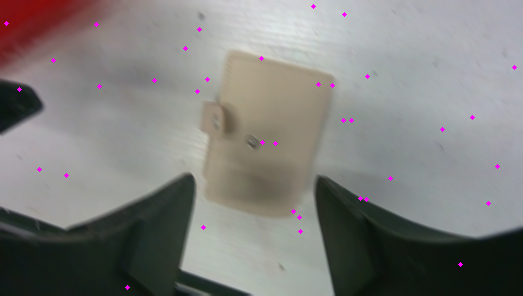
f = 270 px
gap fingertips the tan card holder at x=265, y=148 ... 54 millimeters
